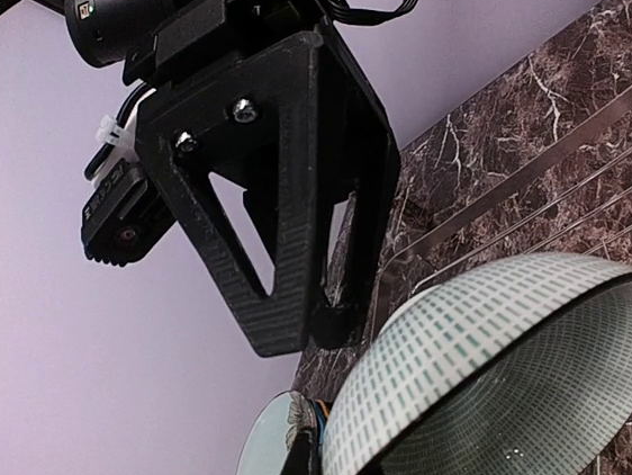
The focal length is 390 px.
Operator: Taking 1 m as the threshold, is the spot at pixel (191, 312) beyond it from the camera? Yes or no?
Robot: no
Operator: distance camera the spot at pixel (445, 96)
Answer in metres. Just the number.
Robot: 0.651
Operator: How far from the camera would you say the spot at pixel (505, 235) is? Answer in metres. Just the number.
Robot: 0.361
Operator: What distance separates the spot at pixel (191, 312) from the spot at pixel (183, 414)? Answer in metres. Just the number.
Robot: 0.171
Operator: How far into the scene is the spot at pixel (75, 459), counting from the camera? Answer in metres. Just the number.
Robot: 0.438
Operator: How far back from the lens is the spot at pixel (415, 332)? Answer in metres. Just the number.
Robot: 0.077
